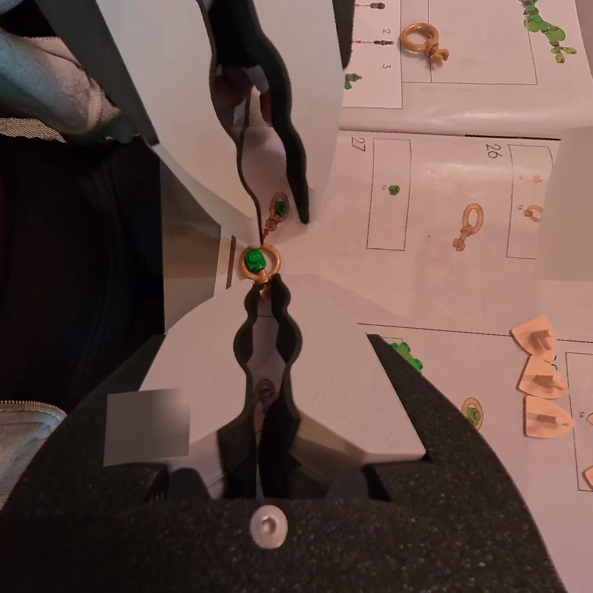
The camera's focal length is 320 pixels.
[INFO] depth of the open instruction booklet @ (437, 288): 5.9 inches
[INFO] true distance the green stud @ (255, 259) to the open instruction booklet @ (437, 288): 3.3 inches
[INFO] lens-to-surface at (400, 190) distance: 6.3 inches
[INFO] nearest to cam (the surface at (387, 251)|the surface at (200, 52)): the surface at (200, 52)
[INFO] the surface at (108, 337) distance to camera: 9.4 inches
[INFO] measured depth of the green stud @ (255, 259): 5.6 inches
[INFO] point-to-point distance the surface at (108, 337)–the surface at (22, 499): 8.5 inches
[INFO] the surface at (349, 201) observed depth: 6.2 inches
